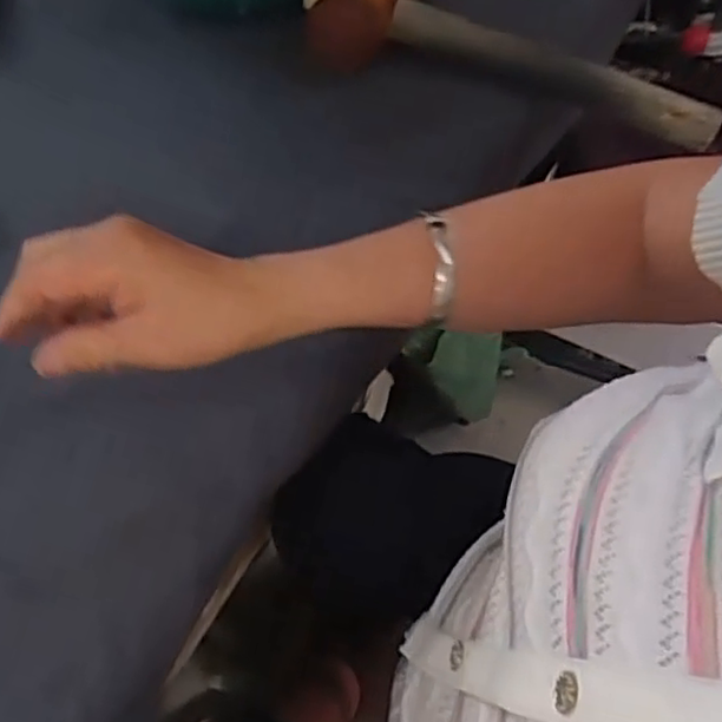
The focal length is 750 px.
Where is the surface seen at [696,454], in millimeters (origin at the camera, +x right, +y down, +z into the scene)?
(99, 29, 233)

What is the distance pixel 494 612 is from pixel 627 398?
0.101 meters

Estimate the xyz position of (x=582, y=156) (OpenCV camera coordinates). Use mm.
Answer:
(258, -240, 930)

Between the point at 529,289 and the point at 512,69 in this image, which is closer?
the point at 529,289

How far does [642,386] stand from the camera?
0.313m

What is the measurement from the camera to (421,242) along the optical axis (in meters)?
0.382

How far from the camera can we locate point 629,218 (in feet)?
1.254

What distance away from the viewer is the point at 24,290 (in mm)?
329

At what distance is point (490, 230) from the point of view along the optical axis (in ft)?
1.290

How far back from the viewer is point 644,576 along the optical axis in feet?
0.731

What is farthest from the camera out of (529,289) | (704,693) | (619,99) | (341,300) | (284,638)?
(284,638)

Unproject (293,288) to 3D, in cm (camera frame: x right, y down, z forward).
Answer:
(-3.3, -3.3, 35.1)

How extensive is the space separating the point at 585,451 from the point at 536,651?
7.3cm

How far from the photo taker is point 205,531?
0.374m

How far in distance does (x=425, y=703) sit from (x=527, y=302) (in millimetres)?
205

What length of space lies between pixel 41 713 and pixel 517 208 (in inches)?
13.03

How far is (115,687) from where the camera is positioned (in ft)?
1.088

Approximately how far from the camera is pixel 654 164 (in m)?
0.392

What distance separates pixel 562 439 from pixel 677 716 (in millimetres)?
119

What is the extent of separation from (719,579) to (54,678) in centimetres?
28.1

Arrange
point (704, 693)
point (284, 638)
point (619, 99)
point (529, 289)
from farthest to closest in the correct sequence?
point (284, 638) > point (619, 99) > point (529, 289) > point (704, 693)
